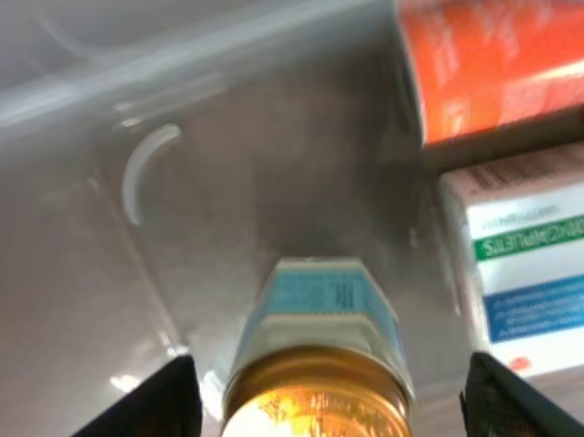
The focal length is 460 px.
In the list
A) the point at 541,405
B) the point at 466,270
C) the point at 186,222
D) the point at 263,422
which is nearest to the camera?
the point at 541,405

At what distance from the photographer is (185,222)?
14.0 cm

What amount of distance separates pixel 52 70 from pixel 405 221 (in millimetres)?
106

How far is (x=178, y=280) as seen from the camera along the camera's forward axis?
14.6 centimetres

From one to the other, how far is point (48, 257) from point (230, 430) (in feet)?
0.31

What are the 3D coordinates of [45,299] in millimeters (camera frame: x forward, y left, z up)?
(156, 79, -26)

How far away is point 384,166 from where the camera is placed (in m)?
0.13

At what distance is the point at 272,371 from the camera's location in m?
0.09

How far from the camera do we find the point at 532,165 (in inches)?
4.21

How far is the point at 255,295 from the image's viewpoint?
0.477ft

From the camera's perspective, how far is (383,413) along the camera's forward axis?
0.278 feet

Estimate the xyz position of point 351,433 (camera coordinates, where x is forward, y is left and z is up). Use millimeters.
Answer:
(86, -11, -41)

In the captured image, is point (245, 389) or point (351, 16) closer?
point (245, 389)

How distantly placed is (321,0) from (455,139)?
5.1 cm

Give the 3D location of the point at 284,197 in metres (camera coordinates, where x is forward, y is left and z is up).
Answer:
(0.134, 0.002, 0.006)

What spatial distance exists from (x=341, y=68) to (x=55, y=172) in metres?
0.09

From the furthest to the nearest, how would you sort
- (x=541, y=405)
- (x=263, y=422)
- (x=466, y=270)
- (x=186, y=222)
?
1. (x=186, y=222)
2. (x=466, y=270)
3. (x=263, y=422)
4. (x=541, y=405)

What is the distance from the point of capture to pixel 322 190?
0.13 m

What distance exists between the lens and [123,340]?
0.515ft

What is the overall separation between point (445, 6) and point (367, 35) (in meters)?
0.03

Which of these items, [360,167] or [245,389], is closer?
[245,389]

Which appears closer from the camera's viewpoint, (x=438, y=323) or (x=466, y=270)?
(x=466, y=270)

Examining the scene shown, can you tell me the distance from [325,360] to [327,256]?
0.172 ft
